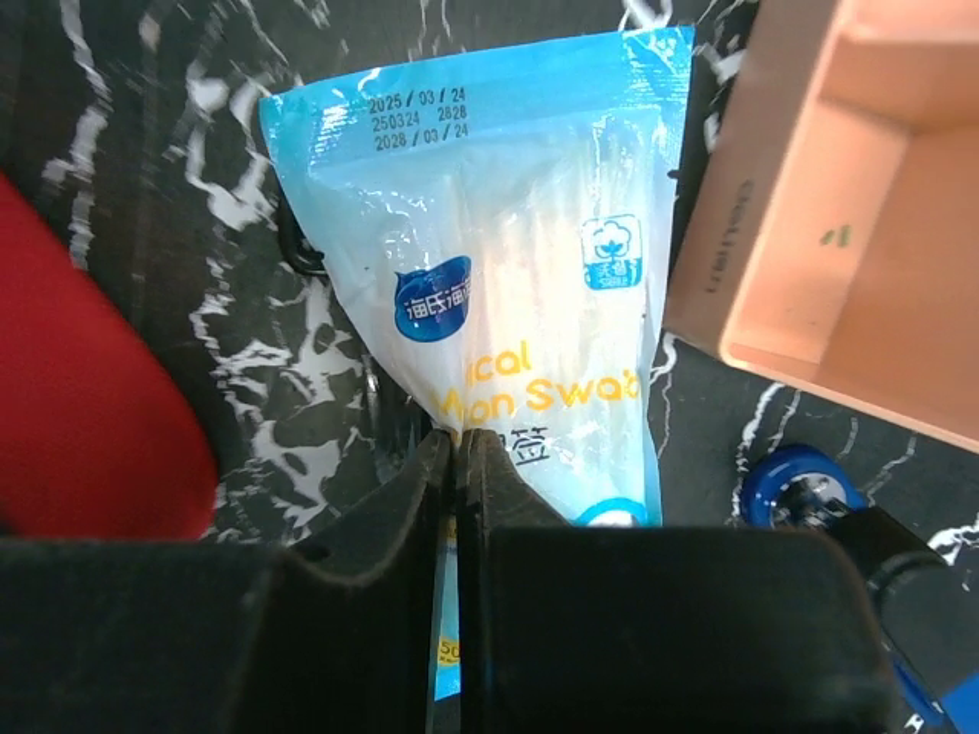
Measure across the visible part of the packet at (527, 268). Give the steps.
True size ≈ 7.8 cm
Opposite edges: (324, 255), (666, 278)
Size in the image = √((666 - 324)² + (278 - 255)²) = 343 px
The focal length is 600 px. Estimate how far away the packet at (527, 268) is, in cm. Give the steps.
Distance from the camera = focal length × true size / size in the image = 600 × 7.8 / 343 = 13.6 cm
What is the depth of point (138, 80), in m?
0.16
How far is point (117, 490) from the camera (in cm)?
14.0
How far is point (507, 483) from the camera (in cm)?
10.2
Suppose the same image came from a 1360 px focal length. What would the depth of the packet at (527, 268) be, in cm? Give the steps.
Distance from the camera = focal length × true size / size in the image = 1360 × 7.8 / 343 = 30.9 cm
